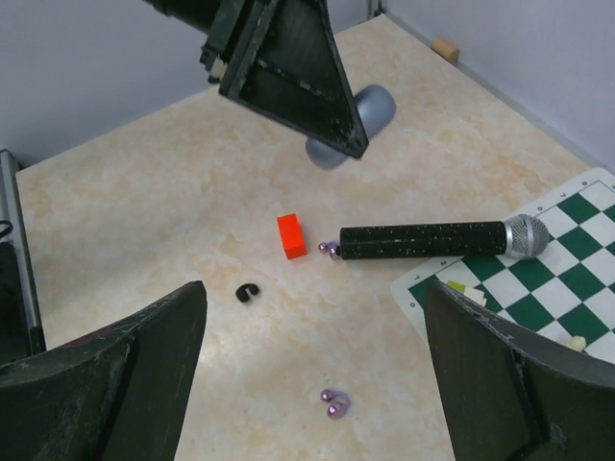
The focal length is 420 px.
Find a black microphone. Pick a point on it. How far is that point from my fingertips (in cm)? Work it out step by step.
Where the fingertips would meet: pixel (314, 290), depth ≈ 14.9 cm
Black microphone: pixel (516, 237), depth ≈ 45.1 cm
Forward = object depth − fingertip depth = 45.1 − 14.9 = 30.2 cm
Right of the fingertips ≈ 21.1 cm
Down from the fingertips ≈ -1.6 cm
Distance = √(forward² + right² + down²) = √(30.2² + 21.1² + (-1.6)²) = 36.9 cm
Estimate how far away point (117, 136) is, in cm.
67.7
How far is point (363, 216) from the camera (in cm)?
54.0
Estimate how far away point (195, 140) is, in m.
0.65
